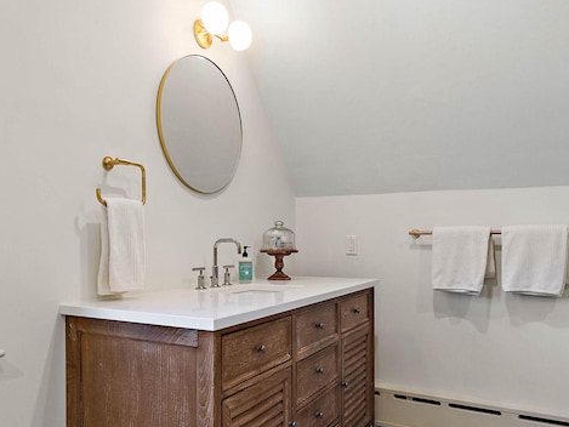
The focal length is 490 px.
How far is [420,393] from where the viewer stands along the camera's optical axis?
2611mm

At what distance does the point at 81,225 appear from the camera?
5.07 feet

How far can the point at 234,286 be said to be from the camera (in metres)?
2.17

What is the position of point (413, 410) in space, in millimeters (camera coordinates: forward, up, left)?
(2601, -1044, -677)

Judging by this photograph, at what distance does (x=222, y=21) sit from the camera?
2.12m

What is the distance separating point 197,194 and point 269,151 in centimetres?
75

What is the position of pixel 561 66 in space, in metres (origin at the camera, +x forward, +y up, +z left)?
(2.16, 0.61, -1.15)

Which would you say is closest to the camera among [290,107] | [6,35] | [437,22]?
[6,35]

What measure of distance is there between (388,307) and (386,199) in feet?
1.98

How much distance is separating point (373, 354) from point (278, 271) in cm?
61

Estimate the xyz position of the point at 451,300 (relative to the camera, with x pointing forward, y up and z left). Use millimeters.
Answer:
(2602, -454, -869)

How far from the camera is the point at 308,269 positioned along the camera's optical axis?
117 inches

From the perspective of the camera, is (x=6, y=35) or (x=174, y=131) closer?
(x=6, y=35)

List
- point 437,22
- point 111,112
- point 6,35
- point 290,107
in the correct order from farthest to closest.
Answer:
1. point 290,107
2. point 437,22
3. point 111,112
4. point 6,35

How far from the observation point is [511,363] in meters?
2.47

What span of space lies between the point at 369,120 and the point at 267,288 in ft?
3.44

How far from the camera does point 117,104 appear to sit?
171cm

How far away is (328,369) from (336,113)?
1341mm

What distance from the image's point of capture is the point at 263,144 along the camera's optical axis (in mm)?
2688

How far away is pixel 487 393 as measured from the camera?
2.51 metres

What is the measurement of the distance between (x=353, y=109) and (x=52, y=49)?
1523mm

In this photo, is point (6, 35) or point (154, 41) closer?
point (6, 35)

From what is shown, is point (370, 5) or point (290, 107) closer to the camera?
point (370, 5)
